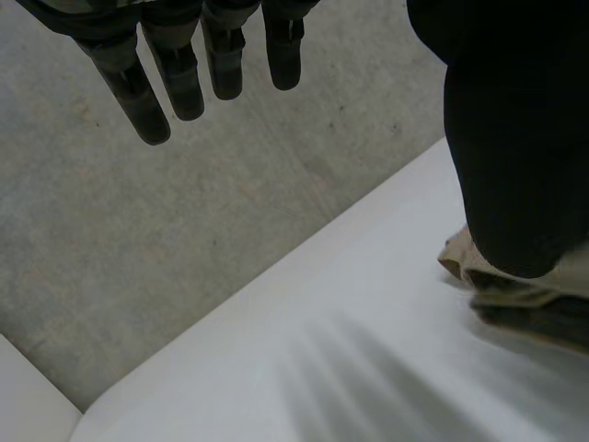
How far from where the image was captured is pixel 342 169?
706mm

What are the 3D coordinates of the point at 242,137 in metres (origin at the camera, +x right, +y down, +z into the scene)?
(-0.095, -0.156, 0.651)

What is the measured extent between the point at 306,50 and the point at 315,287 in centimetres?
44.2

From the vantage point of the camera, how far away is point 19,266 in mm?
582

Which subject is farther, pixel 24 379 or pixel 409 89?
pixel 409 89

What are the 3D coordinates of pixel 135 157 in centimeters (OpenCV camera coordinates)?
(-27.0, -11.4, 60.9)

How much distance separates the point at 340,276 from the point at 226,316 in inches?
9.13

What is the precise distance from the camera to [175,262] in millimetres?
643

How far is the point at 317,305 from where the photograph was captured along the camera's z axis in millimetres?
444

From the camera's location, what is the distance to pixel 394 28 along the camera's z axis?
2.304ft

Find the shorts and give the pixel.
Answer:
(515, 288)

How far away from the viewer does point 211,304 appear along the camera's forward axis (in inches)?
26.24

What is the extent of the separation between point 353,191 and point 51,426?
24.91 inches

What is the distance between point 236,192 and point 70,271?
1.013ft

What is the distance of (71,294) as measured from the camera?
606 millimetres

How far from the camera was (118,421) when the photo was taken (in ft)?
1.639

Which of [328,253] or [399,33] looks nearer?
[328,253]
